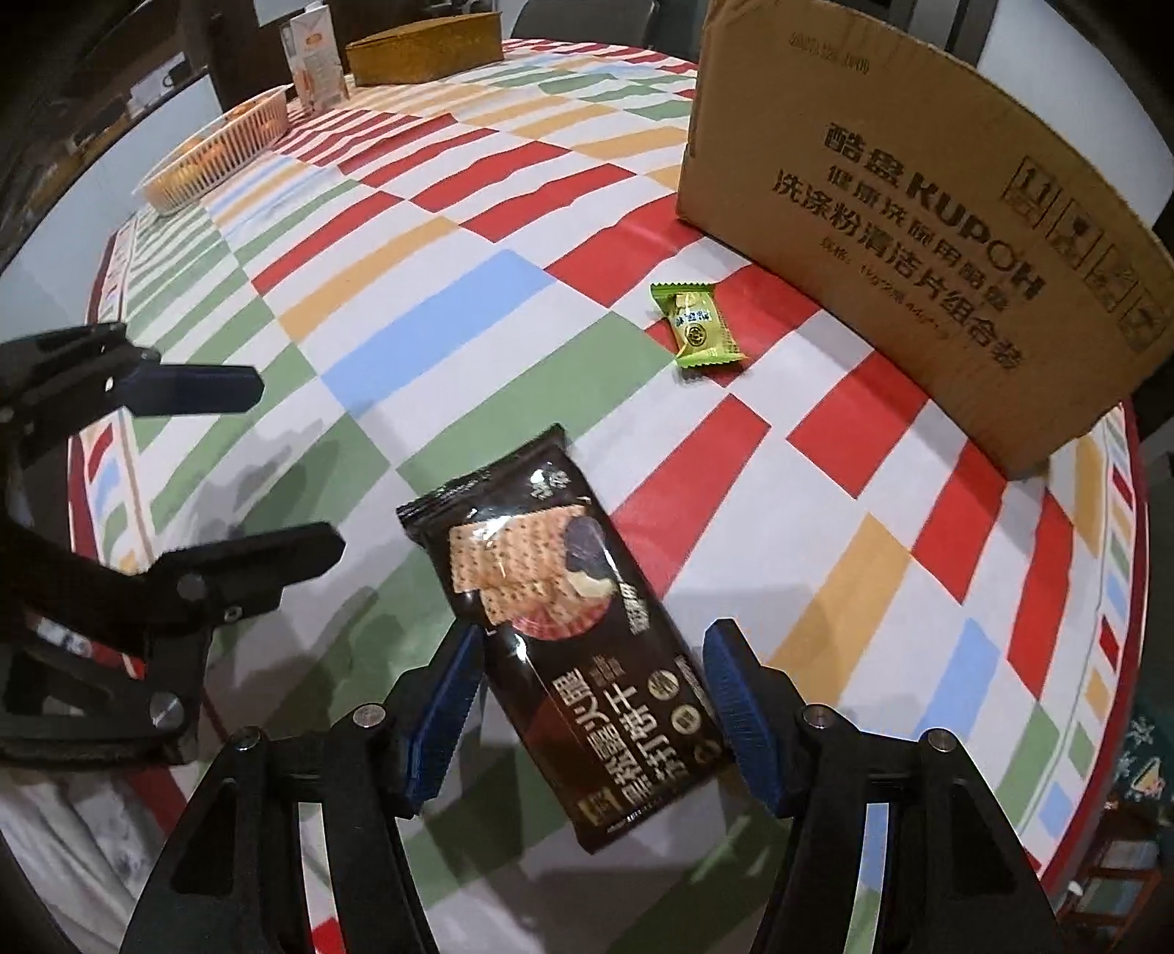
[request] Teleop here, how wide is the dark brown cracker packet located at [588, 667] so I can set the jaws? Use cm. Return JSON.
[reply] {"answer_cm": 5.2}
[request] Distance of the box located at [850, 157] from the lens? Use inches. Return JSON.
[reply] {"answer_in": 4.6}
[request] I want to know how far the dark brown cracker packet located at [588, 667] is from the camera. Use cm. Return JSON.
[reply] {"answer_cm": 11.6}
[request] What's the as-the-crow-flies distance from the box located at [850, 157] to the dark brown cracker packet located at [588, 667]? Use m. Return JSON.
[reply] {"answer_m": 0.208}
